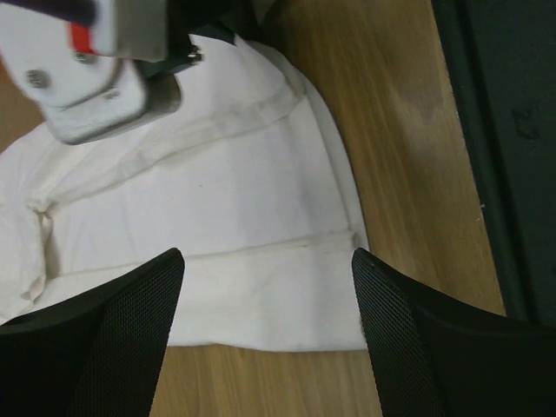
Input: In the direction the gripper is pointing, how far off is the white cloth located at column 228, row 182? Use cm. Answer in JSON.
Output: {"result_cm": 10.8}
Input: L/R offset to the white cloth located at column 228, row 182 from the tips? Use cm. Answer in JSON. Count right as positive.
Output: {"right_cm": -3.4}
